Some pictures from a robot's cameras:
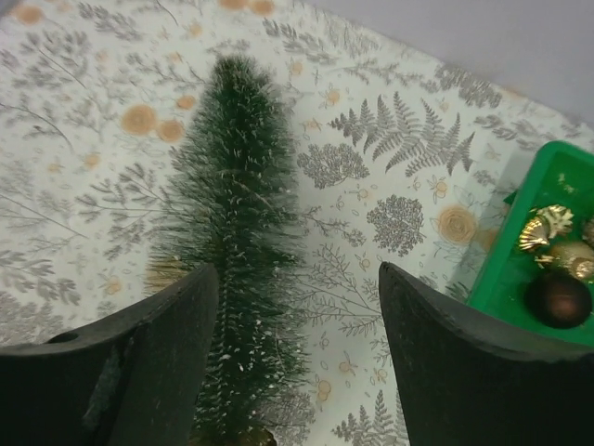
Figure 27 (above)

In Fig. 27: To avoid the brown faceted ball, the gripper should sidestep left.
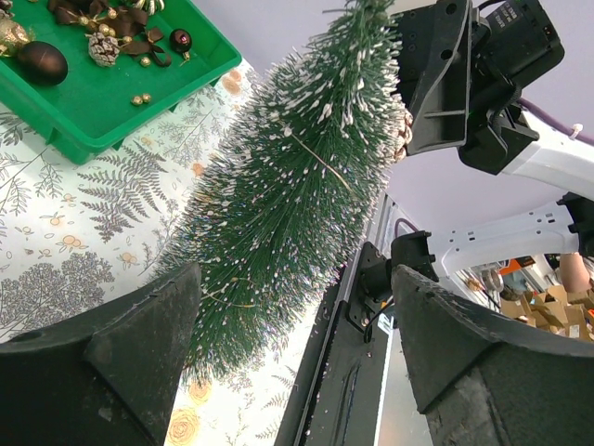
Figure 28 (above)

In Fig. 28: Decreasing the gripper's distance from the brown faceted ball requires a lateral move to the left.
